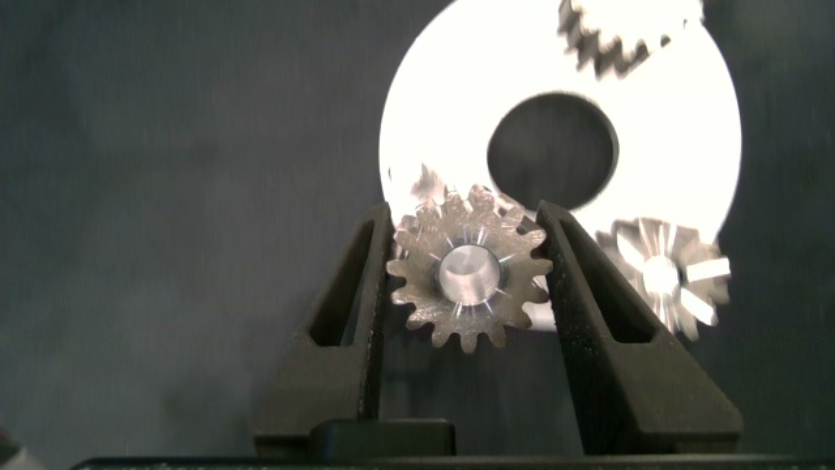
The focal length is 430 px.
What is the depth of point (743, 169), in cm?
16.4
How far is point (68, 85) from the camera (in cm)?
19.9
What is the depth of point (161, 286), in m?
0.206
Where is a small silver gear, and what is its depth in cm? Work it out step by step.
Pixel: (673, 266)
Endpoints: (637, 220), (716, 317)
Apparent size = √((716 - 637)² + (317 - 220)²) = 125 px
Physical size ≈ 4.1 cm
Depth = focal length · physical size / apparent size = 430 · 4.1 / 125 = 14.1 cm
